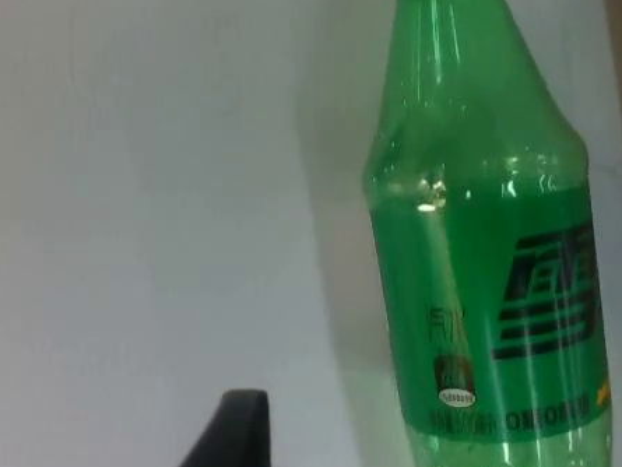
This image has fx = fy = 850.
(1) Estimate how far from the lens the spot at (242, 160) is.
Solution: 25 cm
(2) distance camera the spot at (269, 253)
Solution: 25 cm
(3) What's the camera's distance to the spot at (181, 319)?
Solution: 25 cm
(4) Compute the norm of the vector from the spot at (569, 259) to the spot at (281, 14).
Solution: 11 cm
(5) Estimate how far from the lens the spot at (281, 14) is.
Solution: 25 cm
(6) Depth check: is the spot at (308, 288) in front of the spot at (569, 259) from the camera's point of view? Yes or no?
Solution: no
